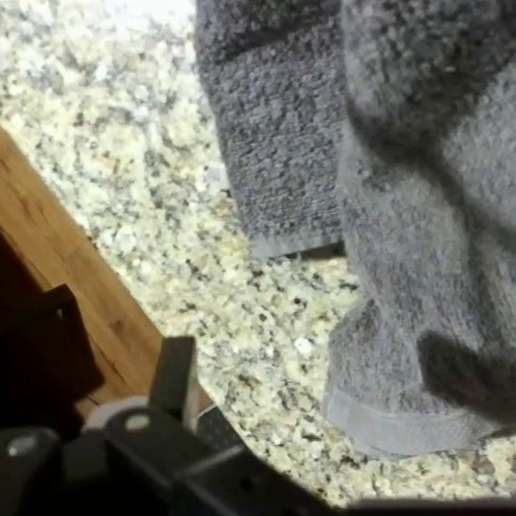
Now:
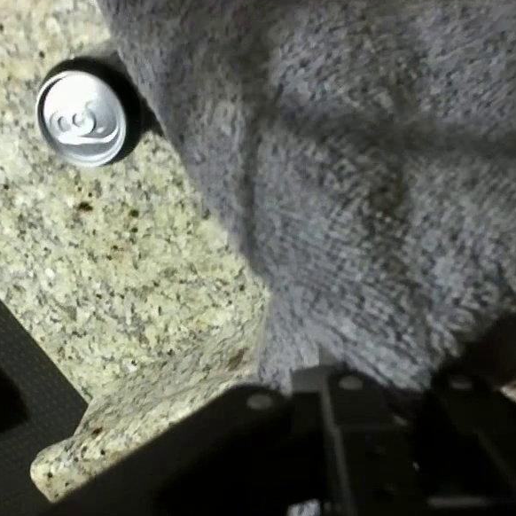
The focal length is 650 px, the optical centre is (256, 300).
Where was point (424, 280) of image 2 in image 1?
moved
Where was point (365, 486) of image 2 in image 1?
on the gripper
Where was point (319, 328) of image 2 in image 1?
moved
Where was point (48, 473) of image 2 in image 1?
out of view
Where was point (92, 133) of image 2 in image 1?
out of view
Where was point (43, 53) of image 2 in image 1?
out of view
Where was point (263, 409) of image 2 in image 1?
on the gripper
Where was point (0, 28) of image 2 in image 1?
out of view
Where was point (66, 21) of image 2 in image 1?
out of view
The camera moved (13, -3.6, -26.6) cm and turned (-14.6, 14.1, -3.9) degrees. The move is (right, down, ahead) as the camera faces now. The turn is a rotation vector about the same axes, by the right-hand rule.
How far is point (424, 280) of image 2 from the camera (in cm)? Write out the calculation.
In image 1: it moved, so can't triangulate
Estimated depth: about 13.3 cm
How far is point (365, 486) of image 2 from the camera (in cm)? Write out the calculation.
In image 1: it moves with the camera, so can't triangulate
Estimated depth: about 9.1 cm
